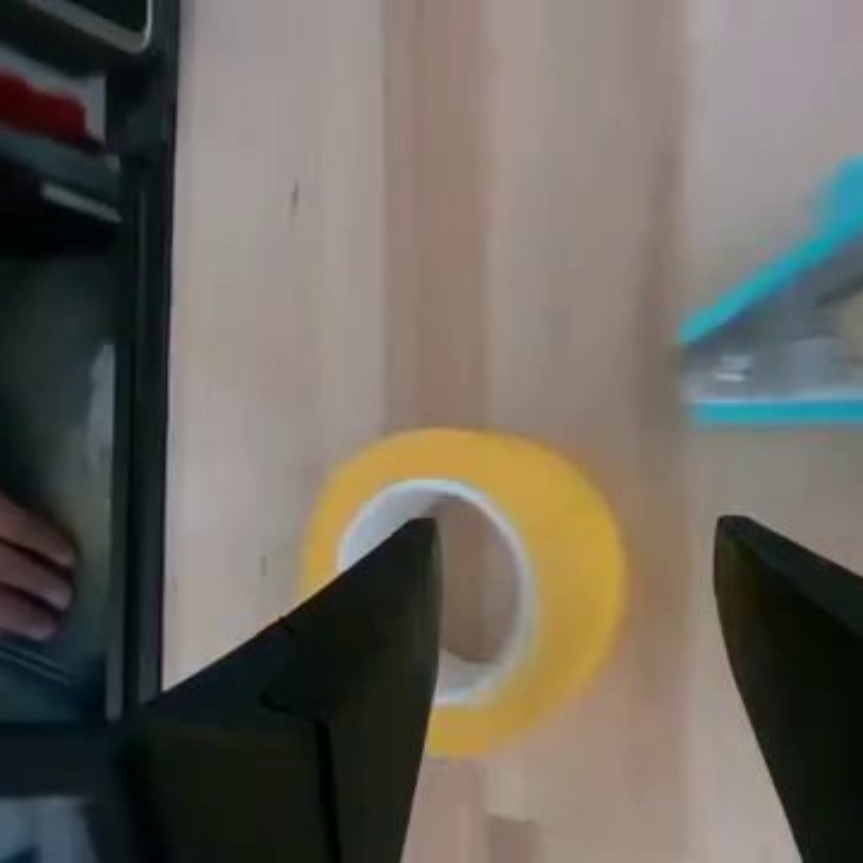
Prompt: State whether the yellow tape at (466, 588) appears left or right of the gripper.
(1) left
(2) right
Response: (1)

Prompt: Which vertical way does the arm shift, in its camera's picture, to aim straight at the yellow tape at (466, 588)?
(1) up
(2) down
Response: (2)

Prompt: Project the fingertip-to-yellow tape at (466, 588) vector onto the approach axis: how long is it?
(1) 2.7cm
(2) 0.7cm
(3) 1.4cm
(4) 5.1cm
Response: (4)

